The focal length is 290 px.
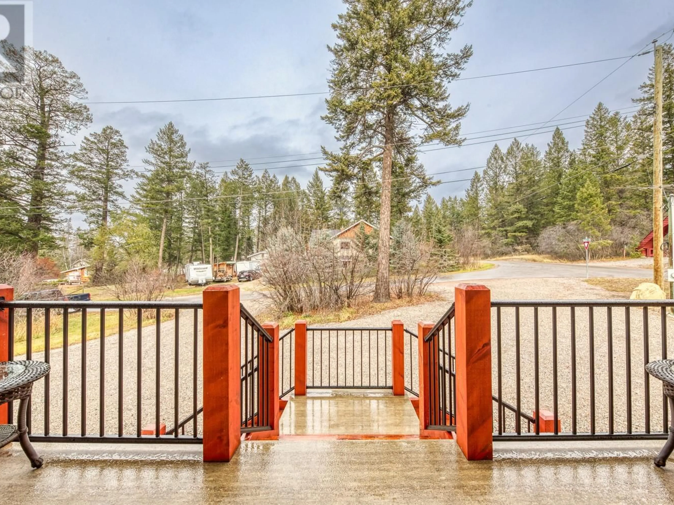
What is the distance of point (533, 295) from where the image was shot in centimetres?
1051

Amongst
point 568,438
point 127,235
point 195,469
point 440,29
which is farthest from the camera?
point 127,235

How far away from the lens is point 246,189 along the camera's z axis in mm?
28143

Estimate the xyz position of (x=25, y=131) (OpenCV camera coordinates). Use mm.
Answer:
(-14874, -5790, 13004)

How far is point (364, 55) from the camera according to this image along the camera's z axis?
362 inches

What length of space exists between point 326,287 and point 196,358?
7279mm

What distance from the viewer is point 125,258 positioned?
17854 millimetres

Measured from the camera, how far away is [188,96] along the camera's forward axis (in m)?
11.6

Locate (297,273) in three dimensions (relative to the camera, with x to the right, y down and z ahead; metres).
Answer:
(-1.22, 0.63, 8.59)

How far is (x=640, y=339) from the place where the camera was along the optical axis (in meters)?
6.42

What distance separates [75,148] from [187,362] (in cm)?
1720

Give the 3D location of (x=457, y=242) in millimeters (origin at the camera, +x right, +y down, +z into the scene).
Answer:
(9896, -811, 24359)

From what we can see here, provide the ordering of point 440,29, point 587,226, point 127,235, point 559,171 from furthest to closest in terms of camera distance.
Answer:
point 559,171 > point 587,226 > point 127,235 > point 440,29

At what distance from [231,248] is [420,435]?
27.5 meters

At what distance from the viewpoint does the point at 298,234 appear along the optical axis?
9161mm

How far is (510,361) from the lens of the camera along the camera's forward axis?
573cm

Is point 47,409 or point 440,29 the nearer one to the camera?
point 47,409

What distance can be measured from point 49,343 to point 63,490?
0.77 metres

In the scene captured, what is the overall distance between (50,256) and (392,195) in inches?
706

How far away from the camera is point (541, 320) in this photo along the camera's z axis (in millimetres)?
7799

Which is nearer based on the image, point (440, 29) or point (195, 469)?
point (195, 469)

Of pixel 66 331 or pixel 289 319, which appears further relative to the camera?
pixel 289 319

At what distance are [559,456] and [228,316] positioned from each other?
6.70 ft
